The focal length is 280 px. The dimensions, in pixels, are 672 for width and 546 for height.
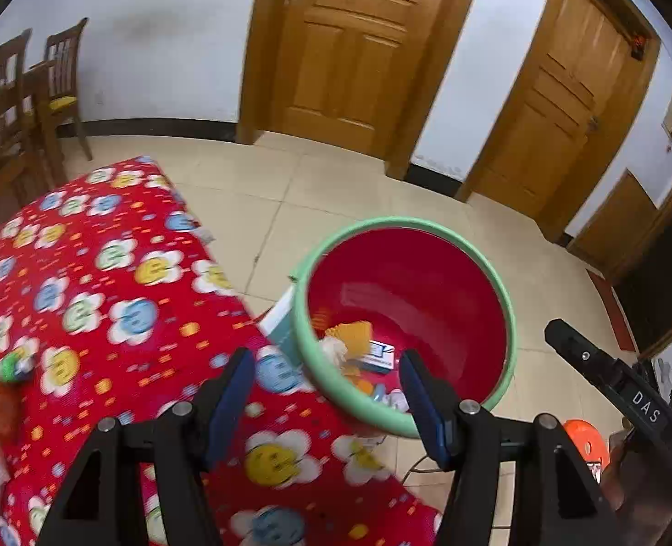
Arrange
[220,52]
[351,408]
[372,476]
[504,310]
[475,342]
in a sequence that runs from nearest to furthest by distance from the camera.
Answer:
[372,476] → [351,408] → [504,310] → [475,342] → [220,52]

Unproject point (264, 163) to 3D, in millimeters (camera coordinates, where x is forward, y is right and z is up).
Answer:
(1344, -365, 566)

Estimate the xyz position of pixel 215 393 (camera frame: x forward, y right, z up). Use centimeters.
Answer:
(7.8, -3.8, -3.8)

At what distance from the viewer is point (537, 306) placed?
1.146 meters

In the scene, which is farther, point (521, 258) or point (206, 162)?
point (521, 258)

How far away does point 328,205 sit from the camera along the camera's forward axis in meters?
1.222

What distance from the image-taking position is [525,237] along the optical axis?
1540 millimetres

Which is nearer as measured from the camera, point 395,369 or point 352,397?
point 352,397

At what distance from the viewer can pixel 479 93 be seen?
3.511ft

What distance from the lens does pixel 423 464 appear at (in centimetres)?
62.5

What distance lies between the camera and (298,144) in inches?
61.01

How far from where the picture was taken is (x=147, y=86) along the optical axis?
112.1 centimetres

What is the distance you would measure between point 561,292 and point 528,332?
59.2 cm

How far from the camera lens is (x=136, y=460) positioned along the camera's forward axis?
0.177ft

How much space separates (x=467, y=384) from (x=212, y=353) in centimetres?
28.3

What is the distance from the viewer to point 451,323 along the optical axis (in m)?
0.370

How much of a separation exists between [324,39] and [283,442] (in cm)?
169.0

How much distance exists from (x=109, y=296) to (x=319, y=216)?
1.035 meters

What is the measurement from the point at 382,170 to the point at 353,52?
0.726m

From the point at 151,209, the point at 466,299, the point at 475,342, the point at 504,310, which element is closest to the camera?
the point at 151,209

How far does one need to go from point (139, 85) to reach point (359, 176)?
1484 mm

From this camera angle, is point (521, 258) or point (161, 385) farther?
point (521, 258)

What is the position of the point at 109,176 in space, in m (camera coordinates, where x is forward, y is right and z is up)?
(0.244, -0.272, 0.119)
